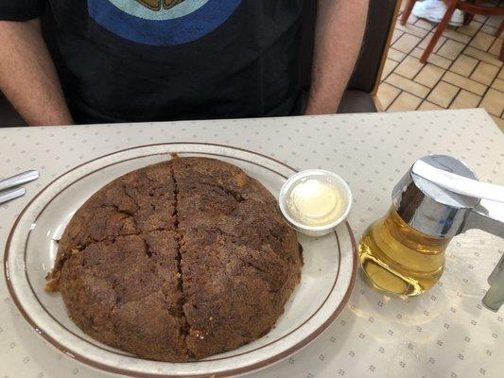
The small white ramekin sits 23 in from the camera.
